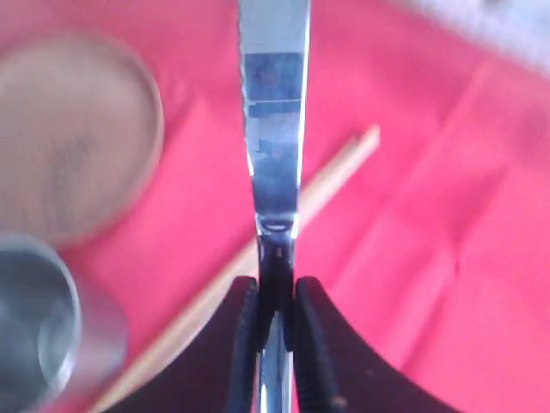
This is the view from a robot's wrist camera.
1. The spot at pixel [348, 231] from the spot at pixel [531, 115], distance (centimeters)?
14 cm.
2. What's the z-distance of the spot at pixel [59, 323] from the camera (centimeters)?
26 cm.
3. I want to know how far the spot at pixel [176, 40] is from the camera. (in centimeters)
31 cm.
4. 10 cm — is the spot at pixel [157, 258] closer than that to the camera? Write 1 for yes and 0 for no.
0
